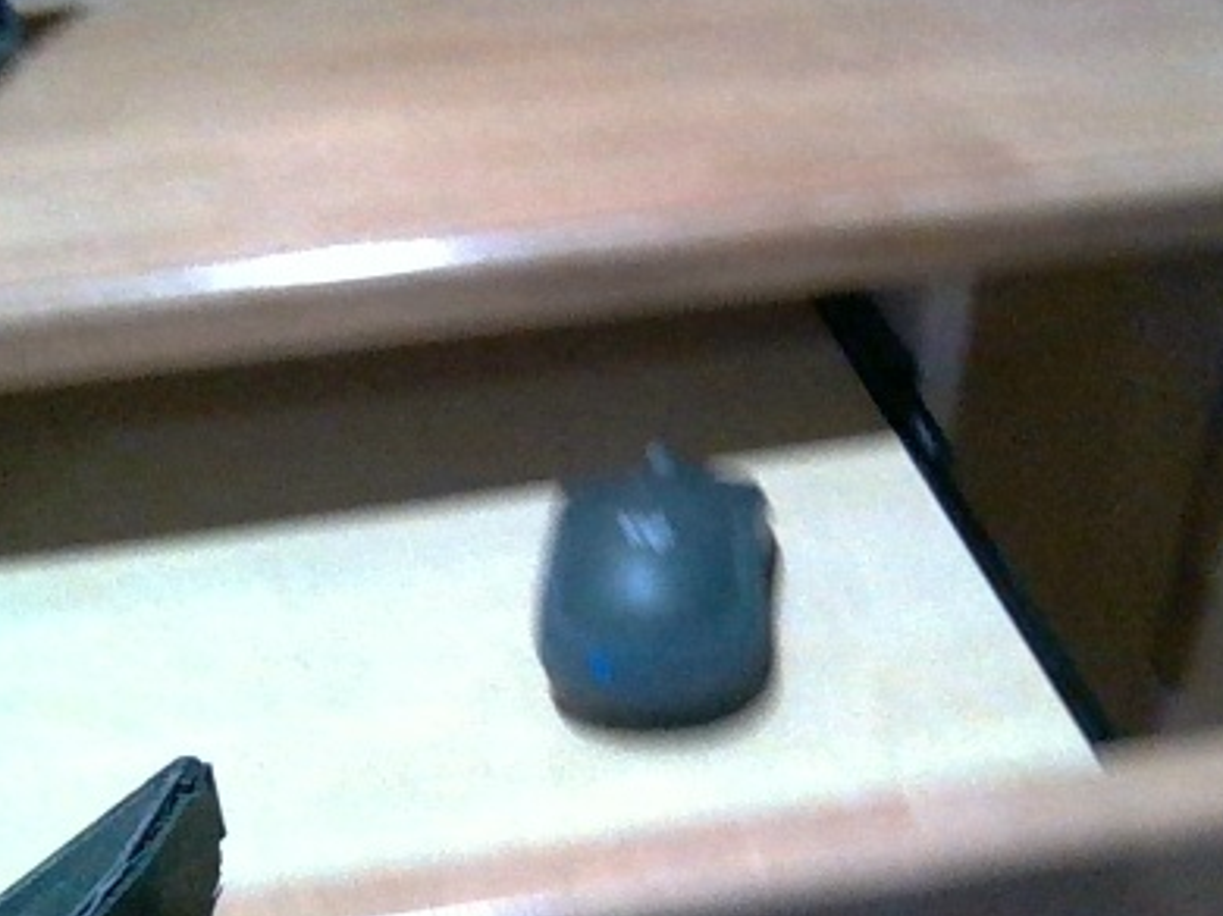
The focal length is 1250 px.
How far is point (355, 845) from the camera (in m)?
0.27
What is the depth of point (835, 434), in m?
0.39
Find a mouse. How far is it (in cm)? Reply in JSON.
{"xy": [660, 559], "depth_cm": 28.9}
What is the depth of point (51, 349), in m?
0.34
